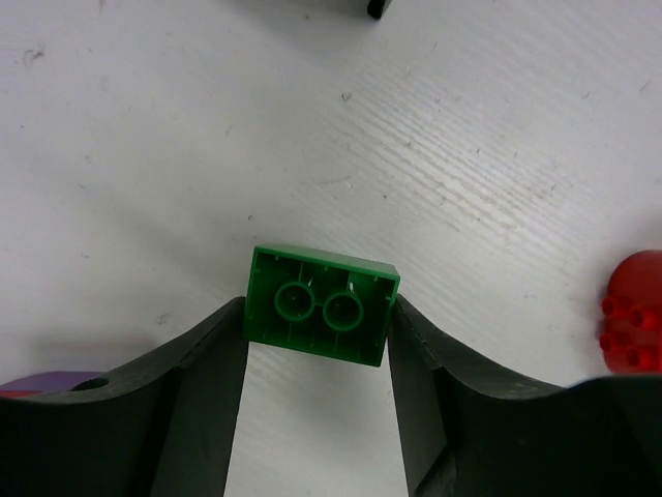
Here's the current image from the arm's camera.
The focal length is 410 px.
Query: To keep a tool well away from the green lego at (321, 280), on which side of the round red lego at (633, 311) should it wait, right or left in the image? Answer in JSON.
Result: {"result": "right"}
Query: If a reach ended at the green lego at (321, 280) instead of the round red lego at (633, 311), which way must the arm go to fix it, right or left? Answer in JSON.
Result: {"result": "right"}
